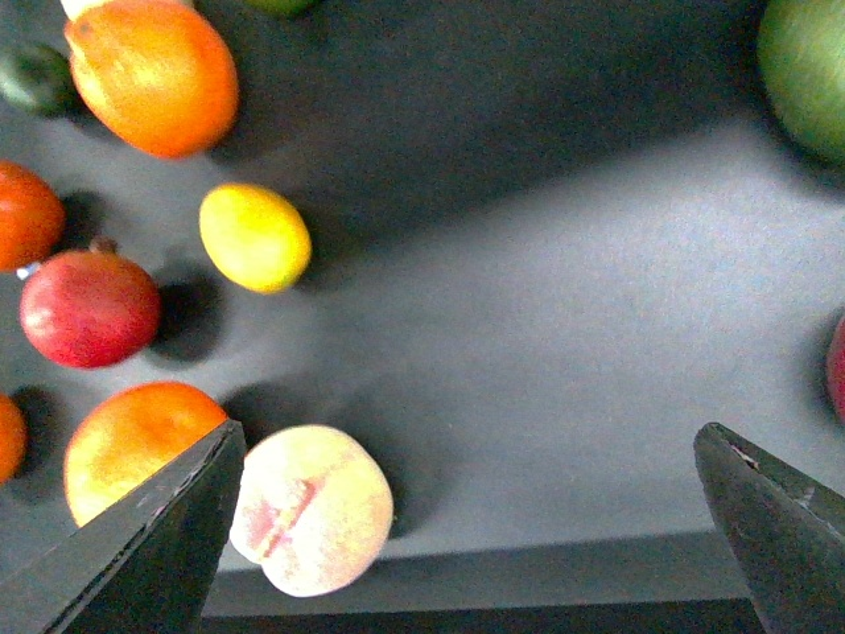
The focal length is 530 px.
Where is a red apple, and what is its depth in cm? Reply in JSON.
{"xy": [87, 308], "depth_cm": 32.6}
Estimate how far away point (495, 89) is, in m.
0.295
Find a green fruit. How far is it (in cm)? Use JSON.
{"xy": [806, 60], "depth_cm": 19.4}
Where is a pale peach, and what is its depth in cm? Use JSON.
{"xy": [313, 507], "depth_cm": 24.4}
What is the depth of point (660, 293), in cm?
24.8
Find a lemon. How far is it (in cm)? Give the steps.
Location: (254, 237)
Endpoints: (201, 205), (305, 267)
Size in pixels = sqrt((305 - 201)^2 + (267 - 205)^2) = 121 px
True size ≈ 7.3 cm
Depth = focal length * true size / size in pixels = 530 * 7.3 / 121 = 32.0 cm
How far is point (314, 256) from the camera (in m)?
0.337
